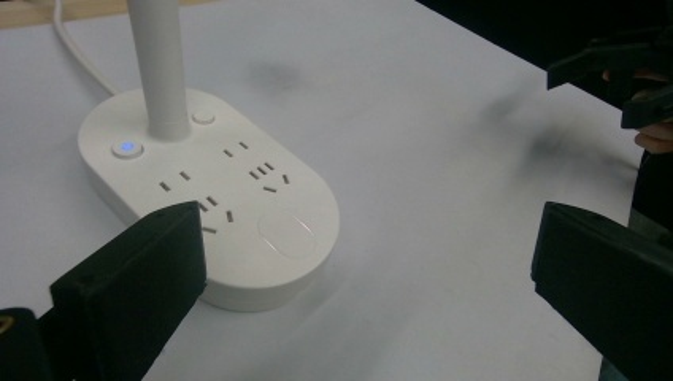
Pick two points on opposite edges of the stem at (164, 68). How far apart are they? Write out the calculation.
Real size ≈ 2.1 cm
Opposite edges: (141, 71), (183, 67)
Size in pixels = sqrt((183 - 141)^2 + (71 - 67)^2) = 42 px
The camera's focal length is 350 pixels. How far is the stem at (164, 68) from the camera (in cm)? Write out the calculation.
Distance = focal length * real size / size in pixels = 350 * 2.1 / 42 = 17.5 cm
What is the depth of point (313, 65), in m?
0.373
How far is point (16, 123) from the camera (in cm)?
23.2
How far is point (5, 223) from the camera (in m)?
0.188
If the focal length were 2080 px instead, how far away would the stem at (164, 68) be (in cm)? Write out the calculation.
Distance = focal length * real size / size in pixels = 2080 * 2.1 / 42 = 104.0 cm
